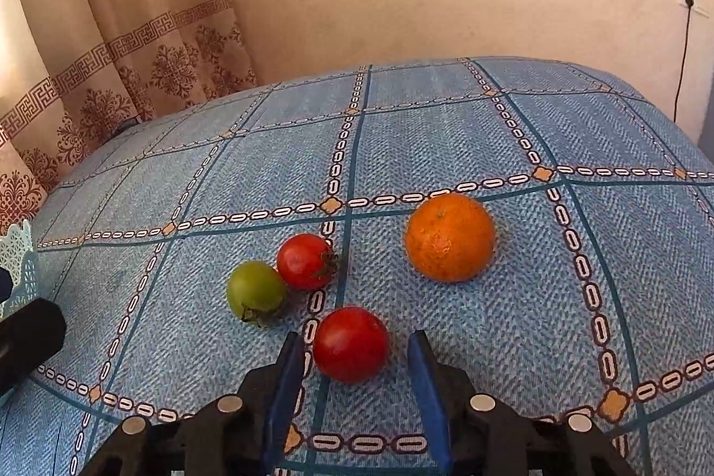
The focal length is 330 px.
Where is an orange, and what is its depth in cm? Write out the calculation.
Location: (449, 236)
Endpoints: (404, 247), (496, 229)
Span in pixels = √((496 - 404)² + (247 - 229)²) = 94 px
Real span ≈ 3.9 cm
Depth = focal length · real span / span in pixels = 330 · 3.9 / 94 = 13.7 cm
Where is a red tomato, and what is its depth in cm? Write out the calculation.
Location: (350, 343)
Endpoints: (340, 382), (363, 308)
Span in pixels = √((363 - 340)² + (382 - 308)²) = 77 px
Real span ≈ 2.8 cm
Depth = focal length · real span / span in pixels = 330 · 2.8 / 77 = 12.0 cm
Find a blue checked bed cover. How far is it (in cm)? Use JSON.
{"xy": [467, 125], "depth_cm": 21.8}
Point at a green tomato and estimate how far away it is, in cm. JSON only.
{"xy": [256, 289], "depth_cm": 13.7}
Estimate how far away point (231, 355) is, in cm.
14.2
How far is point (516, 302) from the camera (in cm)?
12.7
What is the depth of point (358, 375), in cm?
11.3
